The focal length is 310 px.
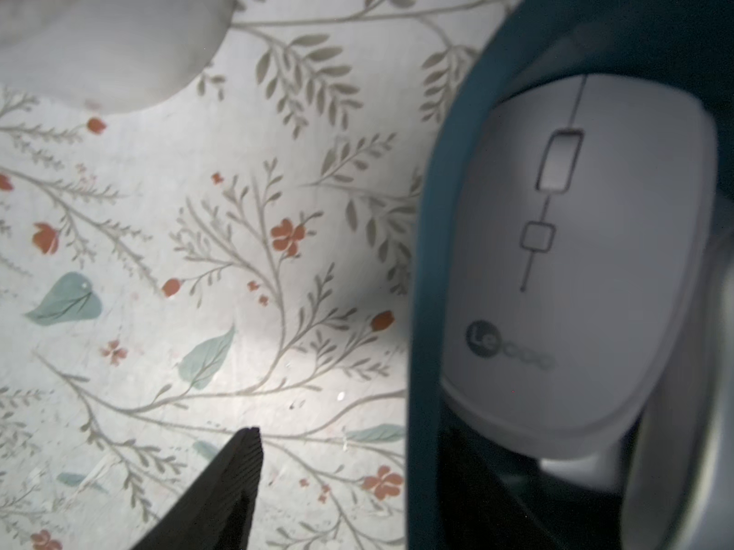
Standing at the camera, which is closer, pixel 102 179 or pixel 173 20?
pixel 173 20

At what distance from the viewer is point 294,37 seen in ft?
0.341

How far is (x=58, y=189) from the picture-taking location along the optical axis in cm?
11.2

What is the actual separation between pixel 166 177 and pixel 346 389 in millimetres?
104

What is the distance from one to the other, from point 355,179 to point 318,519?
13.9 cm

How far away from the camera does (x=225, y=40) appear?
10.4 cm

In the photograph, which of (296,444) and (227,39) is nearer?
(227,39)

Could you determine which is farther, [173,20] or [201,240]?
[201,240]

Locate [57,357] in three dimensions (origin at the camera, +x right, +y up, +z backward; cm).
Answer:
(-13.2, -3.3, -12.5)

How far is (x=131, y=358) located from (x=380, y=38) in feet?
0.494

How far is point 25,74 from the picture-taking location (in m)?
0.077

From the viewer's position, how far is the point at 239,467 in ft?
0.259

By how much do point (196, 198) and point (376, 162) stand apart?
69mm

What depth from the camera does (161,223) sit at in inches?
4.54

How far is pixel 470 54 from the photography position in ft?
0.347

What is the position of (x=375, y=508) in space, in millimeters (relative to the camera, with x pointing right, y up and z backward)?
(3, -96, -138)

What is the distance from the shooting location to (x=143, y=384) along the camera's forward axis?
0.417ft

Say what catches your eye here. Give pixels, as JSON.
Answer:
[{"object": "white mouse", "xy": [581, 266]}]
